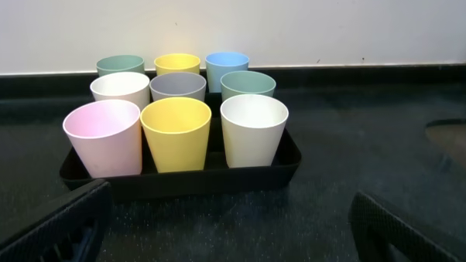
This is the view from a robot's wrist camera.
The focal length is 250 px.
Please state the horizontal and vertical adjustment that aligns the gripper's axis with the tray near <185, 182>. left by 1.8 in / down by 4.3 in
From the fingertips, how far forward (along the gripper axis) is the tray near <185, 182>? 5.8 in
